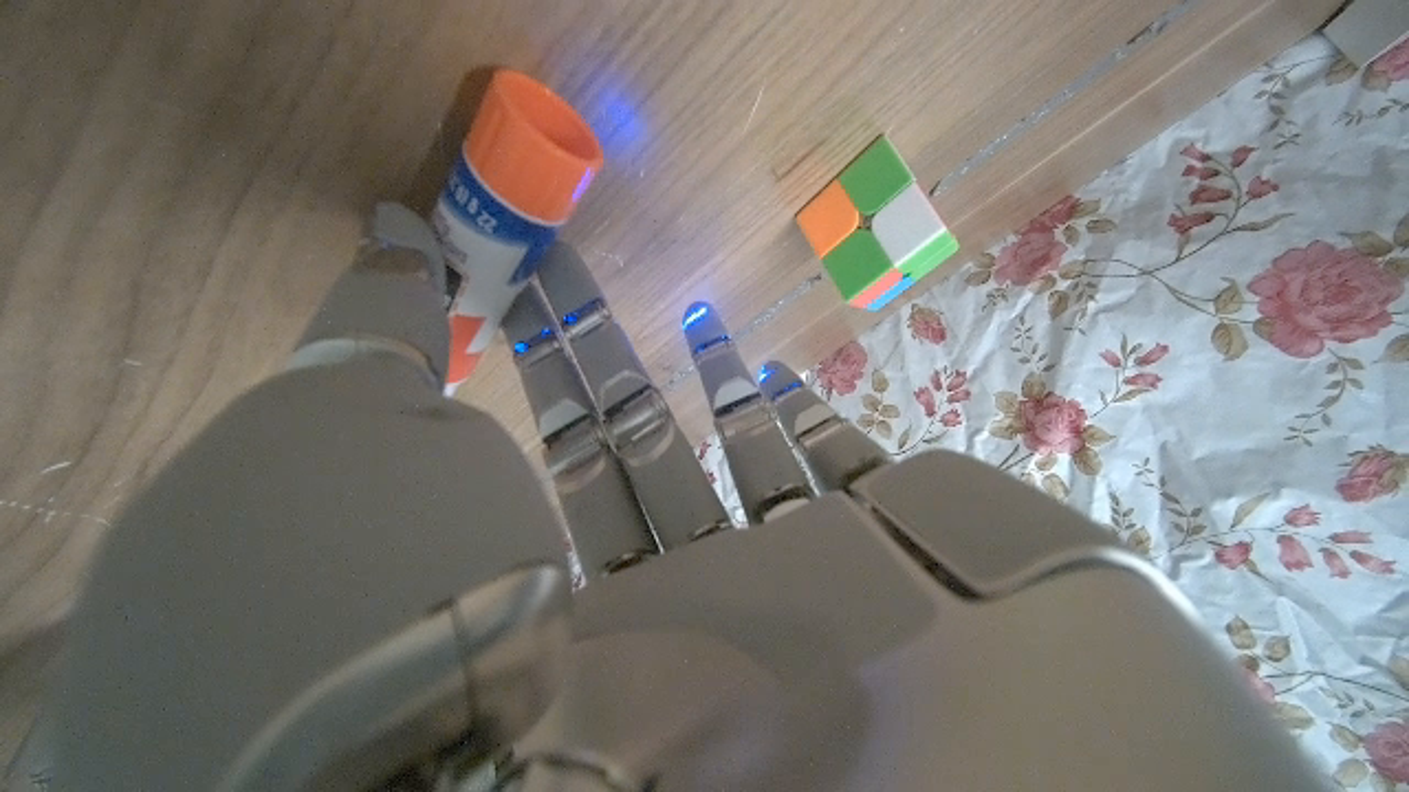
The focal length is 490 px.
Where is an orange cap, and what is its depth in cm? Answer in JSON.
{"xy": [531, 141], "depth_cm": 10.1}
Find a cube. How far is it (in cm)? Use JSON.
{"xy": [883, 243], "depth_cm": 21.7}
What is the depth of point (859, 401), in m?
0.565
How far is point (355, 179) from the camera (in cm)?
11.6
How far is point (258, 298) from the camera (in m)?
0.131
